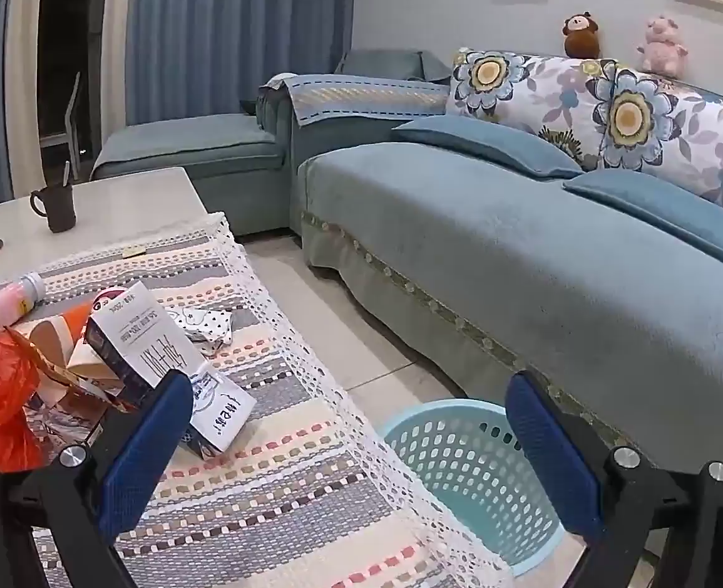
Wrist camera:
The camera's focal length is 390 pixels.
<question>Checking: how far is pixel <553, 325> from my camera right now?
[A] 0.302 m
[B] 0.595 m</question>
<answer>B</answer>
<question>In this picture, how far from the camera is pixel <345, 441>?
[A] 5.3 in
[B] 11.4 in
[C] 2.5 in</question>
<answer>B</answer>
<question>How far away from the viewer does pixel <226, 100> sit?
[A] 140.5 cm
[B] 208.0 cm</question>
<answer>B</answer>
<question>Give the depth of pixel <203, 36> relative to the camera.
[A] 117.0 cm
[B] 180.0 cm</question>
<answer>B</answer>
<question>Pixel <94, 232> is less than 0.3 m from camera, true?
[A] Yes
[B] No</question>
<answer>B</answer>
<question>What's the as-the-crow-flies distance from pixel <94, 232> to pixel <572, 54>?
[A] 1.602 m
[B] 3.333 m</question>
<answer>A</answer>
